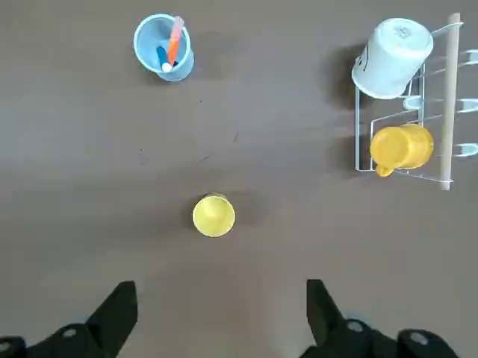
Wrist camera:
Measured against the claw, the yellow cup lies left.
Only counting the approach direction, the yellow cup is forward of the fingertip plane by 16 inches.
